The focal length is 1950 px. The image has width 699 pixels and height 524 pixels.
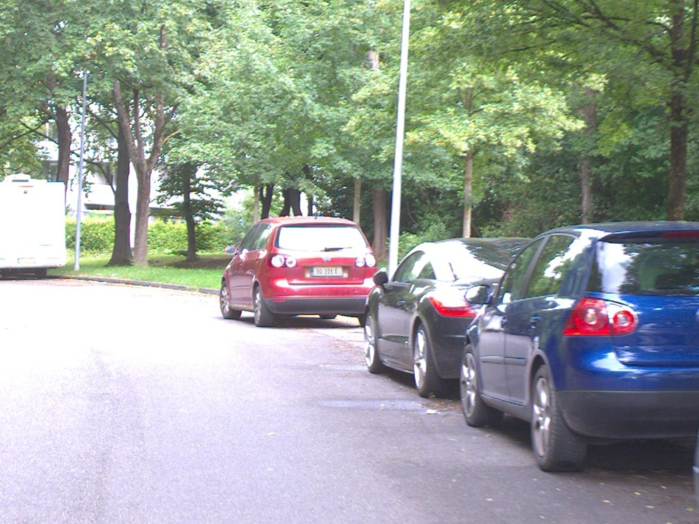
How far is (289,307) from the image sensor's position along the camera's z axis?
27.0 m

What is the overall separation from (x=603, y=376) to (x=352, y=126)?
28047mm

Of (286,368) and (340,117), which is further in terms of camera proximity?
(340,117)

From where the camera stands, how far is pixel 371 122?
33.0 meters

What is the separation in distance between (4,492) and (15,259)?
44592 mm

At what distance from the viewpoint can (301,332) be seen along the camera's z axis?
26.4 m

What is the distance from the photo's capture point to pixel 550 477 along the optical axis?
11.8 meters

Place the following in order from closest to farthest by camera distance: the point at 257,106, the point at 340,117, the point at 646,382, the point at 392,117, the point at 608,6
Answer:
the point at 646,382
the point at 608,6
the point at 392,117
the point at 340,117
the point at 257,106

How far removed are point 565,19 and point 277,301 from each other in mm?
6732

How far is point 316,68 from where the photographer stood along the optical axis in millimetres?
38405

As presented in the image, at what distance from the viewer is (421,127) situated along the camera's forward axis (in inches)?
1265

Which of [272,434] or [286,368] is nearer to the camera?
[272,434]

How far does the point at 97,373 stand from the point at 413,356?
3.37 meters

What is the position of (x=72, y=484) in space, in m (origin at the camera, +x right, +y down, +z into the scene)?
(-1.60, 1.28, 11.26)

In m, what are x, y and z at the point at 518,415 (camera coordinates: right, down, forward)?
(1.14, 1.03, 13.24)

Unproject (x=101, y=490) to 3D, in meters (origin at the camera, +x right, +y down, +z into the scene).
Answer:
(-1.40, 1.28, 11.01)

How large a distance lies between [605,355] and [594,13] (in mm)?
11945

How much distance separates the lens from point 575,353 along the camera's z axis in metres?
11.4

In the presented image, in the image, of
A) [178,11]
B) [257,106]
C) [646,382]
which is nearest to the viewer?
[646,382]

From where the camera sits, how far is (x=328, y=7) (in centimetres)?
3920

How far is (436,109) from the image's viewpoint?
107 feet

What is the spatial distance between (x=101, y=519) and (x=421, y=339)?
301 inches

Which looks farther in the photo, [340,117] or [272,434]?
[340,117]
